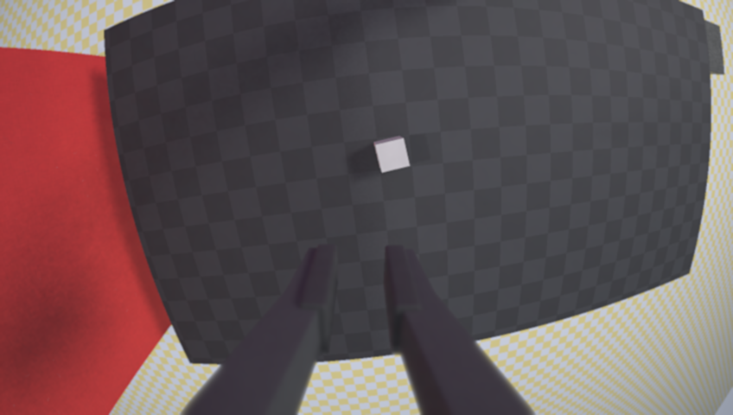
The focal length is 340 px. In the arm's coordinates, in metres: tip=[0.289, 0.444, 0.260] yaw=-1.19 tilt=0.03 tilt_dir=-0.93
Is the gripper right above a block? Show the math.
Block: pixel (391, 154)
Where the gripper would land: (356, 148)
Offset right in the picture ≈ 0.040 m
Offset up in the picture ≈ -0.002 m
Picture right, in the arm's axes = (cos(yaw), sin(yaw)) = (cos(-1.19), sin(-1.19)) = (0.372, -0.928)
Picture up, in the arm's axes = (-sin(yaw), cos(yaw)) = (0.928, 0.372)
Move = offset right × picture right + offset up × picture up = 0.040 × (0.372, -0.928) + (-0.002) × (0.928, 0.372) = (0.013, -0.038) m
Goal = tip + move = (0.289, 0.444) + (0.013, -0.038) = (0.302, 0.406) m
Distance to move = √(0.013² + (-0.038)²) = 0.040 m
Lined up (within 0.02 m)? 0.040 ≥ 0.02, so no
